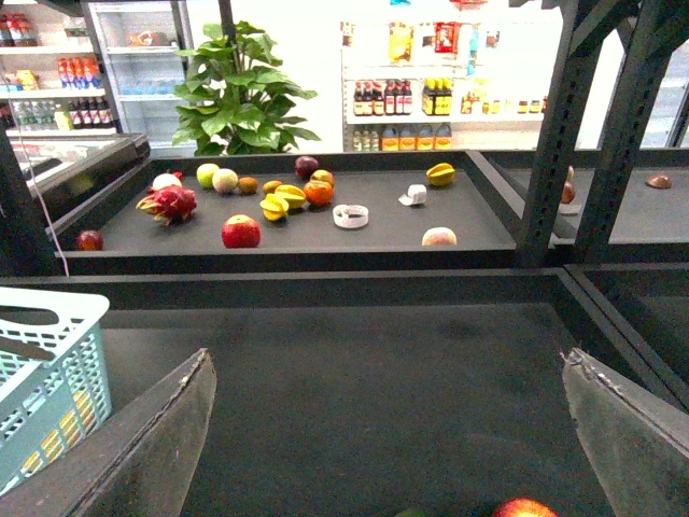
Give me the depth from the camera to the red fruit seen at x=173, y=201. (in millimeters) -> ~1197mm
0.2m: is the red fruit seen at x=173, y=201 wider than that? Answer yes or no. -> no
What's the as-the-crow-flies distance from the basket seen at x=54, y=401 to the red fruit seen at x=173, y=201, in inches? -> ~31.1in
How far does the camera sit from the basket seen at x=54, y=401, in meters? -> ~0.494m
